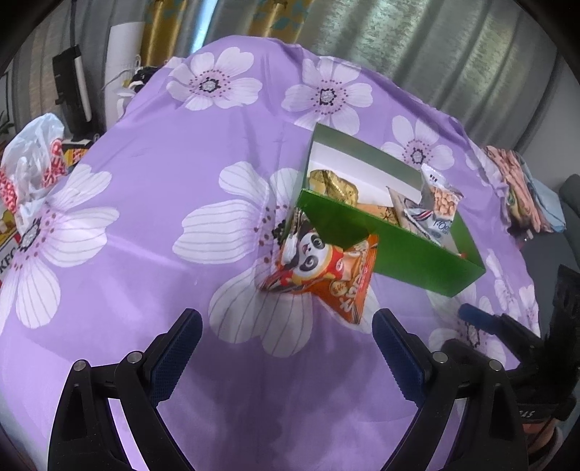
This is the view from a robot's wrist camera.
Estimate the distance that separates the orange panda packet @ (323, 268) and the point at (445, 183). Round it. I'd say 7 inches.
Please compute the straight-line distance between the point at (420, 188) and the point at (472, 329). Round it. Just about 10 inches.
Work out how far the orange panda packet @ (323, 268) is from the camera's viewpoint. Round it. 7 inches, roughly.
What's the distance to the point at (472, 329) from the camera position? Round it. Somewhere near 9 inches.
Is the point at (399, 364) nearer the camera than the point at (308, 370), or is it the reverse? the point at (399, 364)
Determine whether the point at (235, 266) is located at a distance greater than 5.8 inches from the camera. yes
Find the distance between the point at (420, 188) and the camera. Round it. Looks like 14 inches.
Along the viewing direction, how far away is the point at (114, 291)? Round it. About 5 inches.
